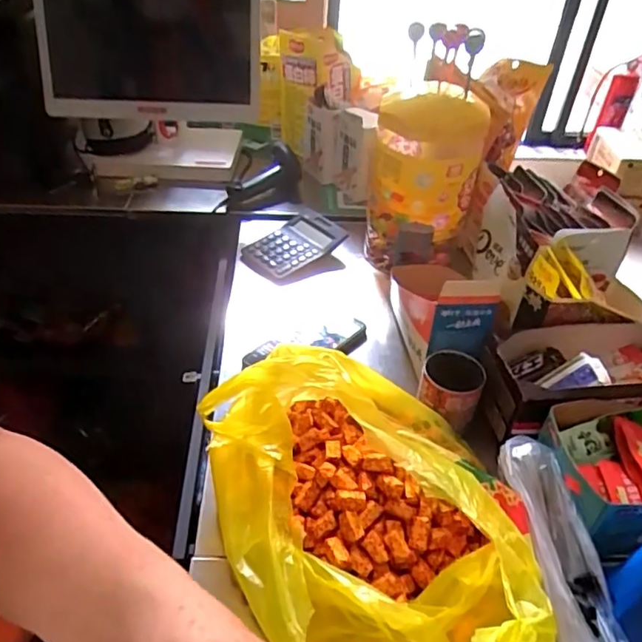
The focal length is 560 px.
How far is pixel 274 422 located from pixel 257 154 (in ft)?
2.205

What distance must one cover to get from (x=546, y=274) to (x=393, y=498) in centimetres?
29.6

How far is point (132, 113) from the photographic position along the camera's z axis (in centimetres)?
89.3

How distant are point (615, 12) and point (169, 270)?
7.045ft

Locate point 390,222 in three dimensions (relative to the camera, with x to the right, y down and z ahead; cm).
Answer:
(9.2, -13.2, 75.7)

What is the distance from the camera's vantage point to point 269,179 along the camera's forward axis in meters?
0.910

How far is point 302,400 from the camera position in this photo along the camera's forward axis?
567 millimetres

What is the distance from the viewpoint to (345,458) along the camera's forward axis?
0.492 meters

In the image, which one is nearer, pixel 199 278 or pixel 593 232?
pixel 593 232

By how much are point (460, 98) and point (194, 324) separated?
72.1cm

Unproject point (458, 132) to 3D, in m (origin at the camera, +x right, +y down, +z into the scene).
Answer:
(0.164, -0.226, 0.682)

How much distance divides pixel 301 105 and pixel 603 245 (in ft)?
1.774

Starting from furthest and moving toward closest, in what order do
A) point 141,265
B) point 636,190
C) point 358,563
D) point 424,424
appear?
point 636,190, point 141,265, point 424,424, point 358,563

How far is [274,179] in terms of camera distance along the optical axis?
91.5 centimetres

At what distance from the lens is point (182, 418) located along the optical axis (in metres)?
1.376

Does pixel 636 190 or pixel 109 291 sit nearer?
pixel 109 291

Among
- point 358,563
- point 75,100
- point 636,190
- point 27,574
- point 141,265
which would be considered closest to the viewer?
point 27,574

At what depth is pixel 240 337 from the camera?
108.1 cm

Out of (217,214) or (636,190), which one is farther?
(636,190)

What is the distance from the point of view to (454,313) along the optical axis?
1.965 feet

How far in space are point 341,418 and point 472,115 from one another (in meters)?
0.393

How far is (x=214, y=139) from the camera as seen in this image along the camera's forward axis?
1.031 m

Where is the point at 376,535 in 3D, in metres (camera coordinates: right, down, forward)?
(0.043, 0.168, 0.446)
